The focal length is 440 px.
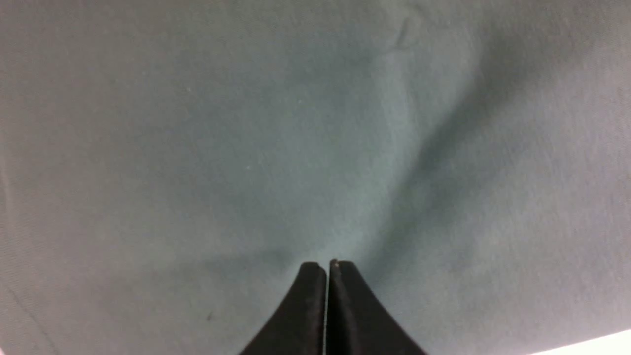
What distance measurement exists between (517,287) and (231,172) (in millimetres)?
102

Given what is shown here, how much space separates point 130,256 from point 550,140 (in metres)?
0.138

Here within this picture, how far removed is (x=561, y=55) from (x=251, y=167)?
0.312ft

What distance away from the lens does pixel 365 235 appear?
0.480ft

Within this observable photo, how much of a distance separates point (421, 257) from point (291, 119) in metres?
0.062

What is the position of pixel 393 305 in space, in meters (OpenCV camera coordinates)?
(0.026, 0.042, 0.152)

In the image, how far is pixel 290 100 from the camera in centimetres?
13.0

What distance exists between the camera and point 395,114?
13.4 cm

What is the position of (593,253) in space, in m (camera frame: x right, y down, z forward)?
(0.089, 0.023, 0.145)

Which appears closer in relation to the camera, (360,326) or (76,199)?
(360,326)

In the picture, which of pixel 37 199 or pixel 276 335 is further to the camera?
pixel 37 199

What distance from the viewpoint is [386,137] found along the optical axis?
0.448 feet

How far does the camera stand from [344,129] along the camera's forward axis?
135mm

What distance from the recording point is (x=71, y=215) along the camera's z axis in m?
0.146

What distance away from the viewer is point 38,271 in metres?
0.154

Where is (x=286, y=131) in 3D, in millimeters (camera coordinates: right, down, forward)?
(-9, -16, 133)

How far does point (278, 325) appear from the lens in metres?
0.083

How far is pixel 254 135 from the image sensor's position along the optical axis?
5.23 inches

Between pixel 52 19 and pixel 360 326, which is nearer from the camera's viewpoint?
pixel 360 326

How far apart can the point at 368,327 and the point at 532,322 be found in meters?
0.100

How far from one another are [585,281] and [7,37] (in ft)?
0.632
